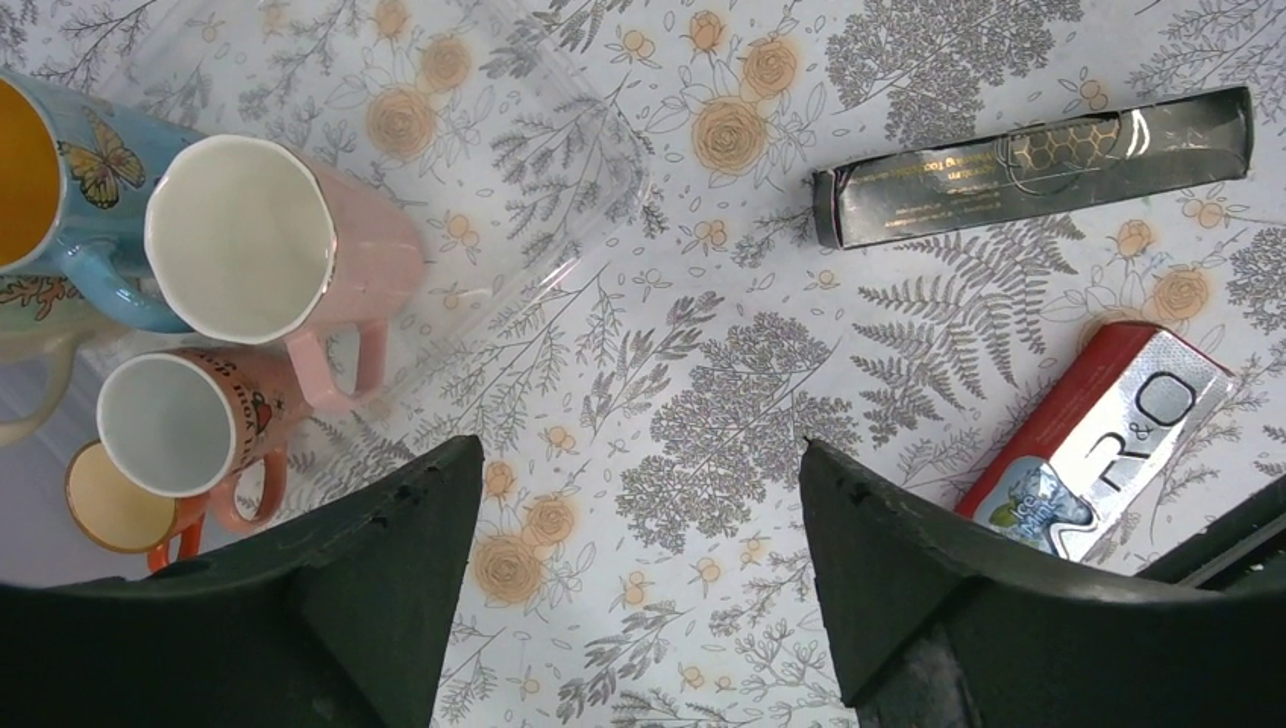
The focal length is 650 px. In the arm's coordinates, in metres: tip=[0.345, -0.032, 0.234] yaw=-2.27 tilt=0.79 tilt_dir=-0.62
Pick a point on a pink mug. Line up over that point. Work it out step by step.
Pink mug: at (282, 246)
Going straight down, the gripper lands at: (675, 371)
Offset right in the picture ≈ -0.204 m
Offset up in the picture ≈ 0.067 m
Picture right, in the arm's axes = (cos(yaw), sin(yaw)) = (cos(-2.27), sin(-2.27)) = (-0.644, -0.765)
Picture up, in the arm's axes = (-sin(yaw), cos(yaw)) = (0.765, -0.644)
Move = offset right × picture right + offset up × picture up = -0.204 × (-0.644, -0.765) + 0.067 × (0.765, -0.644) = (0.183, 0.113) m
Goal = tip + move = (0.345, -0.032) + (0.183, 0.113) = (0.528, 0.081) m
Distance to move = √(0.183² + 0.113²) = 0.215 m
Lined up before moving (within 0.02 m)? 0.215 ≥ 0.02, so no
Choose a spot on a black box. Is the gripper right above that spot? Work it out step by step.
Black box: at (1078, 163)
Going straight down, the gripper lands at: (675, 371)
Offset right in the picture ≈ 0.186 m
Offset up in the picture ≈ 0.102 m
Picture right, in the arm's axes = (cos(yaw), sin(yaw)) = (cos(-2.27), sin(-2.27)) = (-0.644, -0.765)
Picture up, in the arm's axes = (-sin(yaw), cos(yaw)) = (0.765, -0.644)
Move = offset right × picture right + offset up × picture up = 0.186 × (-0.644, -0.765) + 0.102 × (0.765, -0.644) = (-0.042, -0.208) m
Goal = tip + move = (0.345, -0.032) + (-0.042, -0.208) = (0.303, -0.240) m
Distance to move = √((-0.042)² + (-0.208)²) = 0.212 m
Lined up (within 0.02 m)? 0.212 ≥ 0.02, so no
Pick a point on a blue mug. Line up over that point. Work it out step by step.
Blue mug: at (87, 155)
Going straight down, the gripper lands at: (675, 371)
Offset right in the picture ≈ -0.243 m
Offset up in the picture ≈ 0.098 m
Picture right, in the arm's axes = (cos(yaw), sin(yaw)) = (cos(-2.27), sin(-2.27)) = (-0.644, -0.765)
Picture up, in the arm's axes = (-sin(yaw), cos(yaw)) = (0.765, -0.644)
Move = offset right × picture right + offset up × picture up = -0.243 × (-0.644, -0.765) + 0.098 × (0.765, -0.644) = (0.231, 0.123) m
Goal = tip + move = (0.345, -0.032) + (0.231, 0.123) = (0.576, 0.091) m
Distance to move = √(0.231² + 0.123²) = 0.262 m
Lined up before moving (within 0.02 m)? 0.262 ≥ 0.02, so no
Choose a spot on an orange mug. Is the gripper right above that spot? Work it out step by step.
Orange mug: at (131, 519)
Going straight down, the gripper lands at: (675, 371)
Offset right in the picture ≈ -0.291 m
Offset up in the picture ≈ -0.079 m
Picture right, in the arm's axes = (cos(yaw), sin(yaw)) = (cos(-2.27), sin(-2.27)) = (-0.644, -0.765)
Picture up, in the arm's axes = (-sin(yaw), cos(yaw)) = (0.765, -0.644)
Move = offset right × picture right + offset up × picture up = -0.291 × (-0.644, -0.765) + (-0.079) × (0.765, -0.644) = (0.127, 0.273) m
Goal = tip + move = (0.345, -0.032) + (0.127, 0.273) = (0.472, 0.241) m
Distance to move = √(0.127² + 0.273²) = 0.301 m
Lined up (within 0.02 m)? 0.301 ≥ 0.02, so no
